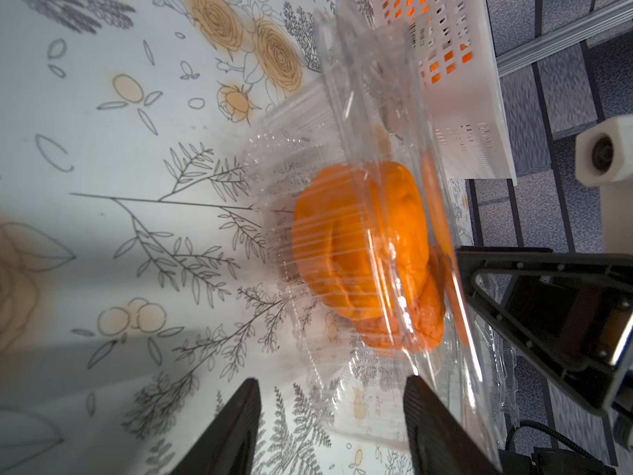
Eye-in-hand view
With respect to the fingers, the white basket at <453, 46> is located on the right.
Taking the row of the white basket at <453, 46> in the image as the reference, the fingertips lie below it.
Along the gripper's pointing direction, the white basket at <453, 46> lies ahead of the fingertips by 190 mm.
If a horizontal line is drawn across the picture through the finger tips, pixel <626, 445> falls below it.
